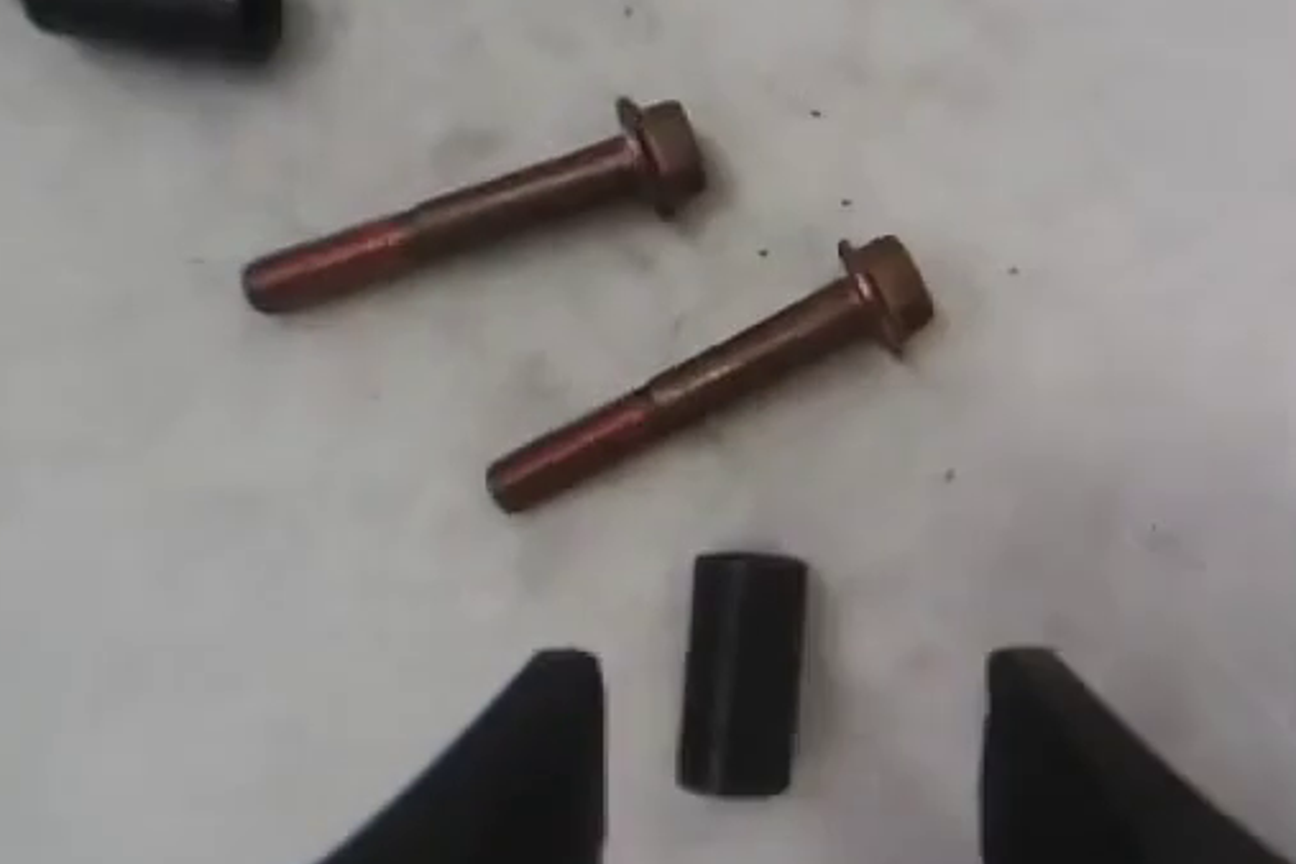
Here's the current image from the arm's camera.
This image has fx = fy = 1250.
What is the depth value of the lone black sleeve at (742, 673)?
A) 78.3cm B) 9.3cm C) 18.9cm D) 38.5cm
C
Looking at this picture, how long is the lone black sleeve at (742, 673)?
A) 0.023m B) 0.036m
B
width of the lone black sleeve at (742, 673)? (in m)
0.018m
